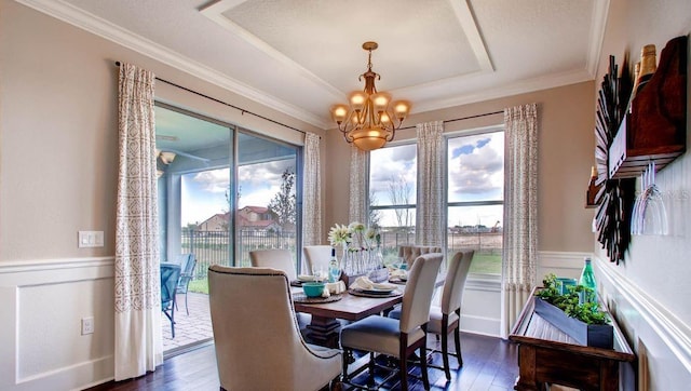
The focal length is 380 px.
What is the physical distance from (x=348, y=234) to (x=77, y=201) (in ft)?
6.82

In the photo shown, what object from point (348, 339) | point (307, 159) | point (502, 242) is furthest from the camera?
point (307, 159)

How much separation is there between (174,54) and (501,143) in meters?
3.62

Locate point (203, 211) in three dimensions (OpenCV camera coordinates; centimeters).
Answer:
(-154, 17, 411)

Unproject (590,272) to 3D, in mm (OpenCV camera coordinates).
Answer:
(1544, 487, 2389)

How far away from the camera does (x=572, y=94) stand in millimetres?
3971

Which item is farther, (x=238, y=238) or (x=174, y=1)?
(x=238, y=238)

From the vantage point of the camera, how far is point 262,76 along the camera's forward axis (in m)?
4.01

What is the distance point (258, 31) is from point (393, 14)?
3.64ft

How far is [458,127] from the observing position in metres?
4.63

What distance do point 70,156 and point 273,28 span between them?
183cm

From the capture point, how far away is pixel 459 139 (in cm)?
471

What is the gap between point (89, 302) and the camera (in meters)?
2.91

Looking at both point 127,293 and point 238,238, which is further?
point 238,238

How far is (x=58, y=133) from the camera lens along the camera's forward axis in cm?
278

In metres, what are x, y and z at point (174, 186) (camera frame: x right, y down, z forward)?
(-1.74, -0.09, 3.85)

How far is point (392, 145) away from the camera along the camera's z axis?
5.16 m

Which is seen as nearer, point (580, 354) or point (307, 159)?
point (580, 354)

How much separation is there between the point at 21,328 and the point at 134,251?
84 centimetres

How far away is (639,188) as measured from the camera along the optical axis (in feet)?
4.90

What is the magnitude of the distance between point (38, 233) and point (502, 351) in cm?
406

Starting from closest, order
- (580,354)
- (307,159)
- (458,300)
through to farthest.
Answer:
(580,354) → (458,300) → (307,159)

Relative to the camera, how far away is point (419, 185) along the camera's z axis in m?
4.73
